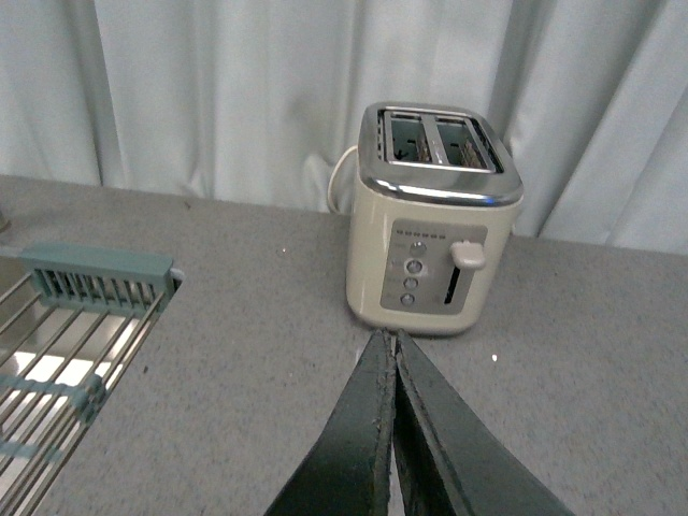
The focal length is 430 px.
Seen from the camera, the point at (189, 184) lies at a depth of 67 cm.
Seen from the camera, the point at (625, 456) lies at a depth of 37 cm.
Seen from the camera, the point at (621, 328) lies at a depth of 51 cm.
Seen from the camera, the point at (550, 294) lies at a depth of 55 cm.
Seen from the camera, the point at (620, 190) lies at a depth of 58 cm.
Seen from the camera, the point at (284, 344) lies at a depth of 45 cm.
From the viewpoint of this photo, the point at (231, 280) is 53 cm away.
